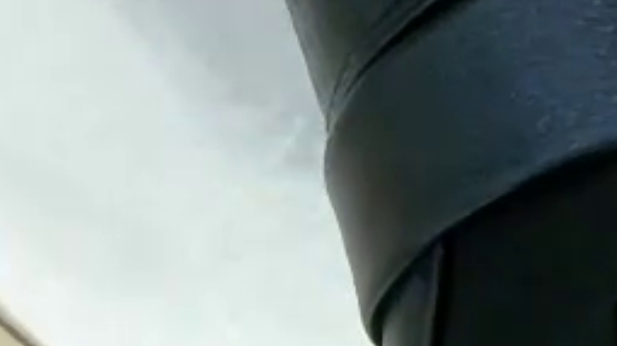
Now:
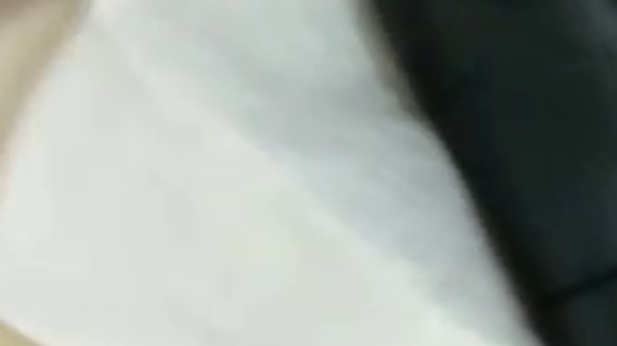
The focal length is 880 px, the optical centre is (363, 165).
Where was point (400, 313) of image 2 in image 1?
[208, 107]
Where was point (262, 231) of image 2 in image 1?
[58, 5]
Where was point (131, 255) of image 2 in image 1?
out of view
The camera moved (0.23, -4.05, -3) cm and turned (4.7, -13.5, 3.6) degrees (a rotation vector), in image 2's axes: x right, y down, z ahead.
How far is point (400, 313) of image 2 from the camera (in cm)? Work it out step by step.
In image 1: (208, 107)
Lens distortion: small
Without the rotation = (208, 107) rotated by (-4.7, 13.5, -3.6) degrees = (416, 183)
Parallax in y = 183 - 313 = -130 px
Pixels from centre = 183 - 165 = 18 px
Depth = (focal length * move down - pixels from centre * move ahead) / parallax = (880 * (-4.05) - 18 * (-3)) / (-130) = (-3564 - (-54)) / (-130) = -3510 / (-130) = 27.0 cm
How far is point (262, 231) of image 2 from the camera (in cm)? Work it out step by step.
In image 1: (58, 5)
Lens distortion: too large to triangulate
Depth by eye: about 26.9 cm
